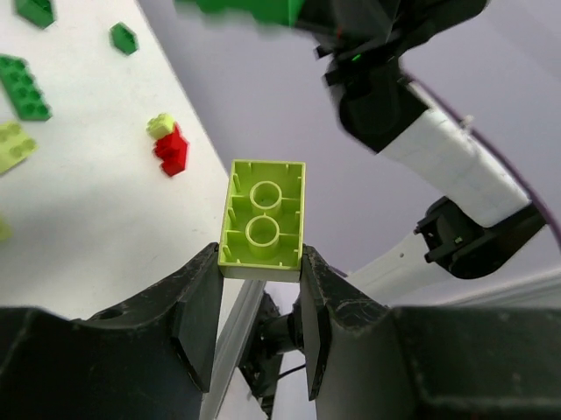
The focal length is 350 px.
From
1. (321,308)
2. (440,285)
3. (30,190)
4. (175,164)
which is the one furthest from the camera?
(440,285)

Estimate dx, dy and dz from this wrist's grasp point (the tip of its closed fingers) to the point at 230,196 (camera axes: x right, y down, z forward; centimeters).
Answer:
(-1.3, -2.4, -0.1)

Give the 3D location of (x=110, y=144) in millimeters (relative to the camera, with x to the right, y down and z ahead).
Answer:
(-209, -87, 437)

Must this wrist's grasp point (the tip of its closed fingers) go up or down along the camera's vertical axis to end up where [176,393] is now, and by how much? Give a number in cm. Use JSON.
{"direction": "down", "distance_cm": 2.4}

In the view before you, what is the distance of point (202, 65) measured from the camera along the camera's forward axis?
28.89 inches

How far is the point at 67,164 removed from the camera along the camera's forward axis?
36.3 centimetres

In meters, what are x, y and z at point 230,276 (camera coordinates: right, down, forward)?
(-0.018, 0.026, 0.143)

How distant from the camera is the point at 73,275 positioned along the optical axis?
323 millimetres

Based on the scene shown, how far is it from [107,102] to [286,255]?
0.429 meters

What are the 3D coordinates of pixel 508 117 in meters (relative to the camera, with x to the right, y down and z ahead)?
(0.452, -0.184, 0.655)

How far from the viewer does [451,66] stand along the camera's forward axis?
643 millimetres

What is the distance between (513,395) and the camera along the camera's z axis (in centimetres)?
2.9

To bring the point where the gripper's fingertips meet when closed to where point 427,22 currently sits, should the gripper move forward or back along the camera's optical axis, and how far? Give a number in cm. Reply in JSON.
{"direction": "forward", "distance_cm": 8.9}

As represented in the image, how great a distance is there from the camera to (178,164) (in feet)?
1.715

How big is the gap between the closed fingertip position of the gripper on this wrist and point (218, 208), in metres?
0.511

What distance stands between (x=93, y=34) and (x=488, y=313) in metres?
0.598

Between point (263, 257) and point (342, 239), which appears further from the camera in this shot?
point (342, 239)

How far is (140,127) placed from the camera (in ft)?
1.683

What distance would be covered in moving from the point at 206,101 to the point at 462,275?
23.76 inches

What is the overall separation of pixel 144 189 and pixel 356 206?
1.628 ft

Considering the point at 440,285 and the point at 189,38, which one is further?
the point at 440,285

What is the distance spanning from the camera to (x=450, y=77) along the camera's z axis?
25.56 inches

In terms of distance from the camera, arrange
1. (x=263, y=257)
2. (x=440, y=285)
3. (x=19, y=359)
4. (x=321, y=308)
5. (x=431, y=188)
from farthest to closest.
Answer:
(x=440, y=285) > (x=431, y=188) > (x=263, y=257) > (x=321, y=308) > (x=19, y=359)

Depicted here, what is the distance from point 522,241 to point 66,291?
46.8 centimetres

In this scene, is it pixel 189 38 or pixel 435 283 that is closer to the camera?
pixel 435 283

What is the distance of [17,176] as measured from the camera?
308 millimetres

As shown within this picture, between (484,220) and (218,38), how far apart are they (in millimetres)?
610
